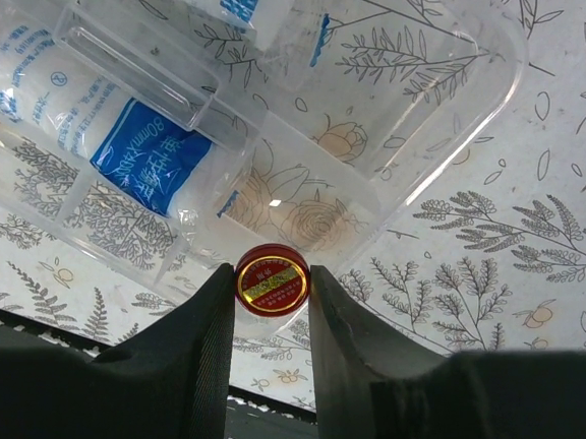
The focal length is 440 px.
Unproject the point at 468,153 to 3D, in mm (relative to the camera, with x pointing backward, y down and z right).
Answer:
(-177, -26, 69)

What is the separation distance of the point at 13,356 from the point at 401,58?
15.6 centimetres

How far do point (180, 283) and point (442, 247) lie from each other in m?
0.12

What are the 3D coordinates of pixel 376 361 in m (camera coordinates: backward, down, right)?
(-0.072, 0.023, 0.014)

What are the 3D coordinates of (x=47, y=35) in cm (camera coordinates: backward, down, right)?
(-13.8, -5.9, -7.9)

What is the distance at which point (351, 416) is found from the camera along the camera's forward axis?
2.38 inches

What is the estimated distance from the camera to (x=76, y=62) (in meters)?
0.14

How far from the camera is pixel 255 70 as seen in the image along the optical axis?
0.16 metres

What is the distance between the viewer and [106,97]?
0.455 ft

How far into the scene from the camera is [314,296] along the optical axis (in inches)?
4.74

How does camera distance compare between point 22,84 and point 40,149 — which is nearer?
point 22,84

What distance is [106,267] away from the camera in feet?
0.68

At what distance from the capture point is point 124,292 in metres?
0.21

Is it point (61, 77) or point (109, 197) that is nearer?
point (61, 77)

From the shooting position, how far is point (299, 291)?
0.478ft

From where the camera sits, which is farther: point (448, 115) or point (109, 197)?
point (109, 197)

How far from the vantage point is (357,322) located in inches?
3.69

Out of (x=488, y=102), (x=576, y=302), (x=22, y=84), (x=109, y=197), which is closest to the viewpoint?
(x=22, y=84)

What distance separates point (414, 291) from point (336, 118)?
0.09m

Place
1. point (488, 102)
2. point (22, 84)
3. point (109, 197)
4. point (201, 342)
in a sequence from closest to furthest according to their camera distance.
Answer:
point (201, 342), point (22, 84), point (488, 102), point (109, 197)

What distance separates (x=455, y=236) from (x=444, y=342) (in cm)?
6.4

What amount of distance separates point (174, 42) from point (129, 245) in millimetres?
94

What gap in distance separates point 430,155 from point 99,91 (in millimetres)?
124
